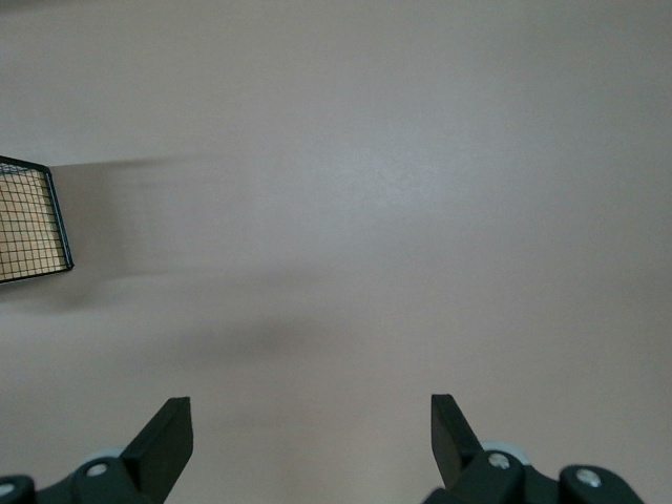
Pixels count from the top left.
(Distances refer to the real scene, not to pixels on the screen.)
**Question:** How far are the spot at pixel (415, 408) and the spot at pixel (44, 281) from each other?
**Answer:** About 609 millimetres.

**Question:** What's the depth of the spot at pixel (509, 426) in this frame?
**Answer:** About 654 millimetres.

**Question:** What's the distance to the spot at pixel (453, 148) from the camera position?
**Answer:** About 609 millimetres.

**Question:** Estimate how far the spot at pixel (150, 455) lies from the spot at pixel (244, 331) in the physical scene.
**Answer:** About 525 millimetres.

